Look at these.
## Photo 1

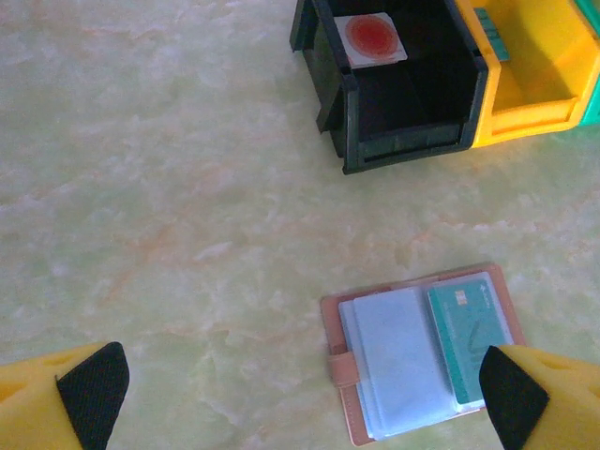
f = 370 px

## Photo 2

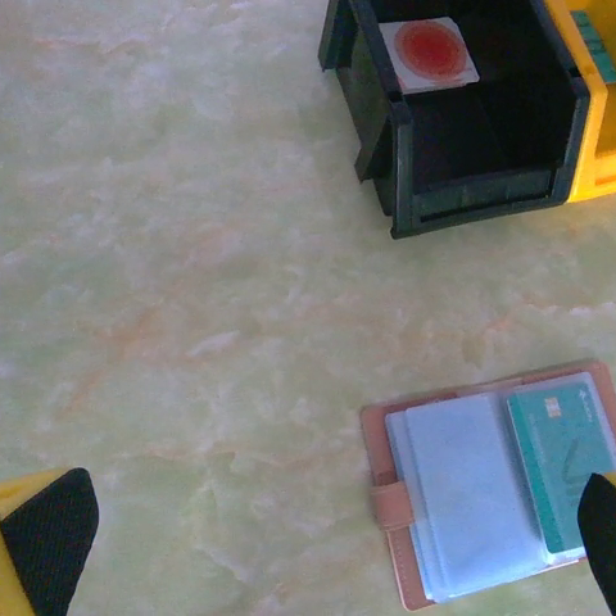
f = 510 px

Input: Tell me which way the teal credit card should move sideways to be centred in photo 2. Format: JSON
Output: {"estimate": "left"}
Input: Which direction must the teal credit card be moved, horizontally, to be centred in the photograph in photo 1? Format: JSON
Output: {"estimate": "left"}
